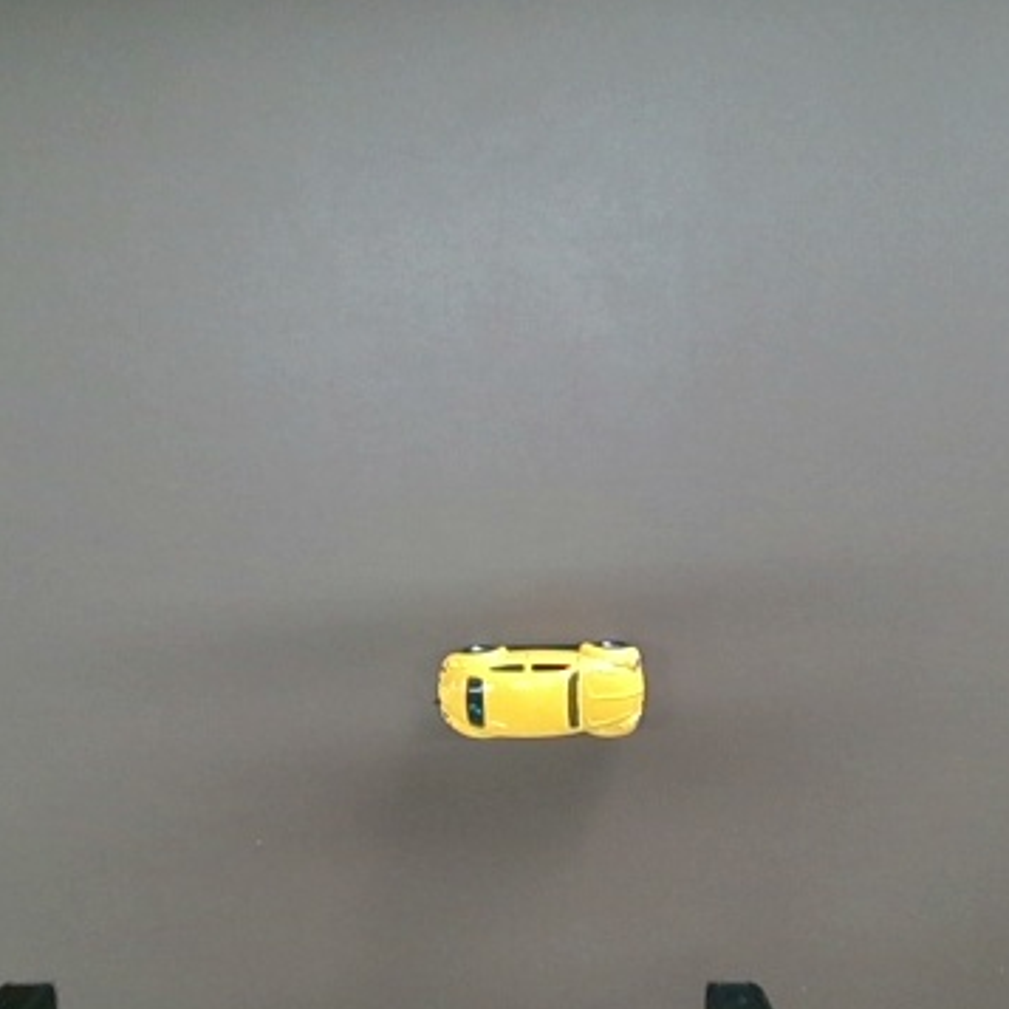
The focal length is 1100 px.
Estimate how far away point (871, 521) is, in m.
0.56
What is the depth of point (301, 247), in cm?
55.4
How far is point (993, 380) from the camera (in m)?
0.54
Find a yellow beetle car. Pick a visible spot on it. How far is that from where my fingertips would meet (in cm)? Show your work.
Where the fingertips would meet: pixel (386, 1005), depth ≈ 16.4 cm
Yellow beetle car: pixel (498, 691), depth ≈ 54.9 cm
Forward = object depth − fingertip depth = 54.9 − 16.4 = 38.5 cm
Right of the fingertips ≈ 3.2 cm
Down from the fingertips ≈ -1.3 cm
Distance = √(forward² + right² + down²) = √(38.5² + 3.2² + (-1.3)²) = 38.7 cm
